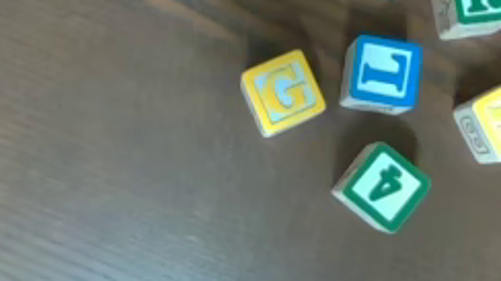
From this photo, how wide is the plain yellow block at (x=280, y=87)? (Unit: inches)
1.2
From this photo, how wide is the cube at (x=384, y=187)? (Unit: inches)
1.3
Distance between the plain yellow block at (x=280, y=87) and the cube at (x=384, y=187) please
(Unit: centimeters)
6.4
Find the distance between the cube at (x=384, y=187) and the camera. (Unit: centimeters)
29.6
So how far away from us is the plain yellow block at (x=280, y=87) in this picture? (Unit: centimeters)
30.0
